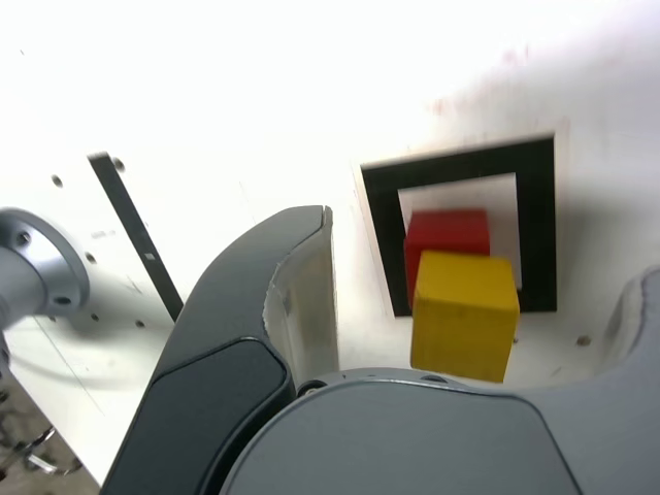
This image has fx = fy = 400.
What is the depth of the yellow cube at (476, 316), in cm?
15.5
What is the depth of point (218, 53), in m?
0.219
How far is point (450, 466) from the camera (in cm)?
5.0
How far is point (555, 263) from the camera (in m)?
0.223
